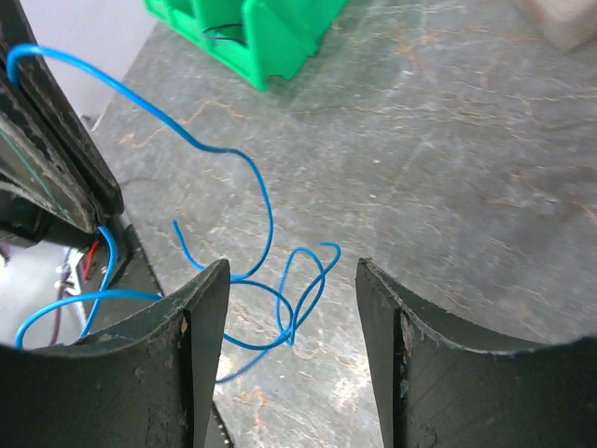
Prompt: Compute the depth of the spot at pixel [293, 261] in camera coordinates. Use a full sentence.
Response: The spot at pixel [293, 261] appears at a camera distance of 27.2 cm.

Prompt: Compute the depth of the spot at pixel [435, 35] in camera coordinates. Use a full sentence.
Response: The spot at pixel [435, 35] appears at a camera distance of 25.5 cm.

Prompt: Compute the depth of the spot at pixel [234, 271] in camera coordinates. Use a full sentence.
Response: The spot at pixel [234, 271] appears at a camera distance of 30.7 cm.

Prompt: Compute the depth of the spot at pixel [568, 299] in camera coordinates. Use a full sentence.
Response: The spot at pixel [568, 299] appears at a camera distance of 16.8 cm.

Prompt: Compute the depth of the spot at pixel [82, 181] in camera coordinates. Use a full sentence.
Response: The spot at pixel [82, 181] appears at a camera distance of 10.1 cm.

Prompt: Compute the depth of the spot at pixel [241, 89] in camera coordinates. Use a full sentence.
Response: The spot at pixel [241, 89] appears at a camera distance of 38.0 cm.

